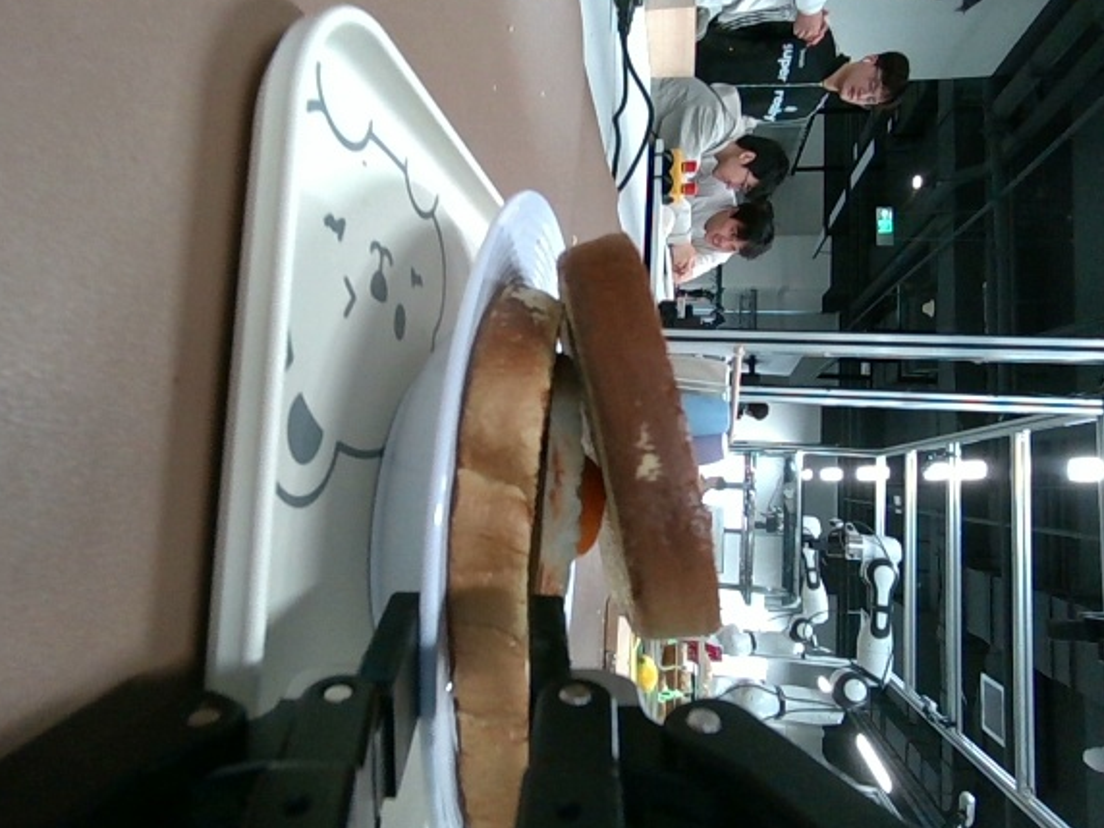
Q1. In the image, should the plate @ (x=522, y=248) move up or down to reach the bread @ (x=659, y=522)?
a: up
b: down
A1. b

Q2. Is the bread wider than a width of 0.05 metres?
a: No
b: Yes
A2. a

